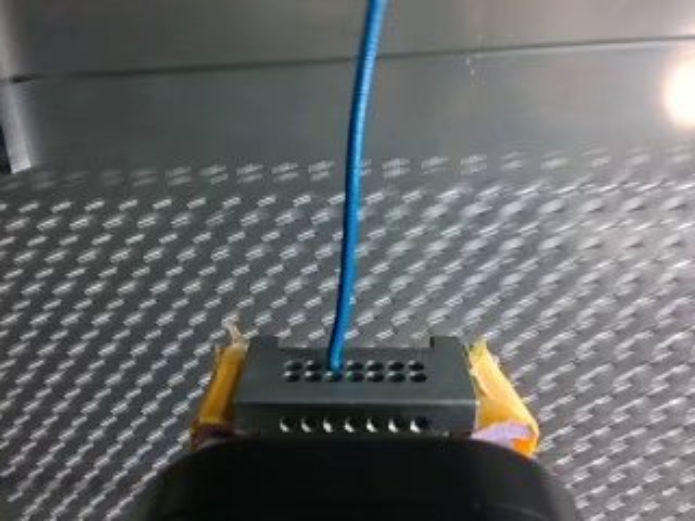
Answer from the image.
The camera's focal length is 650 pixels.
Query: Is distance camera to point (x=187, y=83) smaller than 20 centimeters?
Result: No
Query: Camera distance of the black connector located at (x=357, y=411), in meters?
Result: Around 0.107 meters
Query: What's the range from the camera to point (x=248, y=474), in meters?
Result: Around 0.076 meters
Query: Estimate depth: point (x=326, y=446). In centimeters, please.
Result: Around 8.1 centimeters
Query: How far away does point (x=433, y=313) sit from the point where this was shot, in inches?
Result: Around 14.5 inches
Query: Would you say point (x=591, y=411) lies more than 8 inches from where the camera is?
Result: Yes
